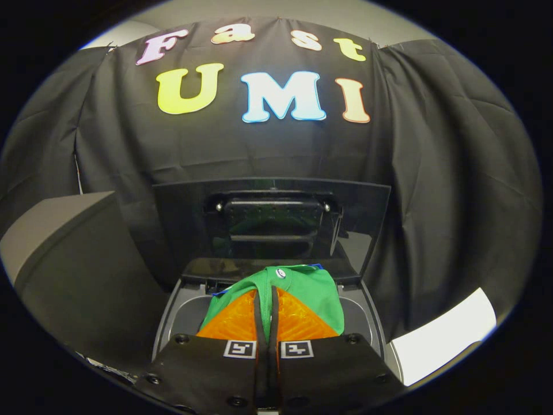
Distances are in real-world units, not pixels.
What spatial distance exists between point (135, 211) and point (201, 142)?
507 millimetres

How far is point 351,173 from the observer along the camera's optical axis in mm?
852

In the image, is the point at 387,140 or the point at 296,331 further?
the point at 387,140

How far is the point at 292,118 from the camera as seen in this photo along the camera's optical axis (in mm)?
724

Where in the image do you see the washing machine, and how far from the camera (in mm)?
(185, 305), 242 mm

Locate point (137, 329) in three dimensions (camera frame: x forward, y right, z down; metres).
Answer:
(0.179, -0.232, 0.233)

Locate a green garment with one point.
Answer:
(309, 291)

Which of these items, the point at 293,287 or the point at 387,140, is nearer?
the point at 293,287

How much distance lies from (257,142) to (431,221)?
0.851 metres

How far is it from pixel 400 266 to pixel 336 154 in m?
0.681

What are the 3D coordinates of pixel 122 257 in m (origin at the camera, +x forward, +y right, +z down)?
(0.226, -0.257, 0.094)

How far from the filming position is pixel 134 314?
0.195 metres

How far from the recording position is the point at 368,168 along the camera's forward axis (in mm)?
854

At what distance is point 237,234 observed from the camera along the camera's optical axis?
0.864ft

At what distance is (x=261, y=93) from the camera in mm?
670

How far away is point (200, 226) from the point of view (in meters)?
0.256

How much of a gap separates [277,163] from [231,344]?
781 millimetres

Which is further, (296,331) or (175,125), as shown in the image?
(175,125)

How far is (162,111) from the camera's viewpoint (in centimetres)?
62.5
